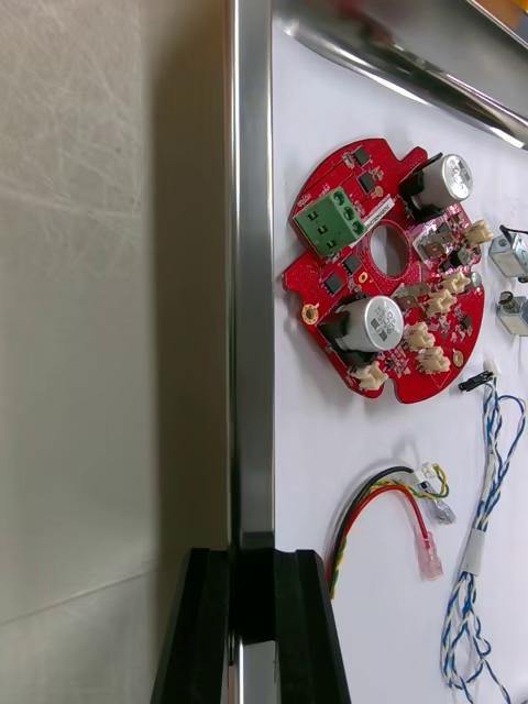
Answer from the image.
In terms of distance to the camera, between the spot at (188,331) and the spot at (36,152) the larger belongs to the spot at (188,331).
The spot at (105,106) has a depth from the camera of 10.2 cm.
The camera is separated from the spot at (122,646) by 11.2 cm.
The spot at (210,465) sits 12.3 cm from the camera.
The spot at (116,199) appears at a camera distance of 10.4 cm.
The spot at (105,145) is at a depth of 10.2 cm.
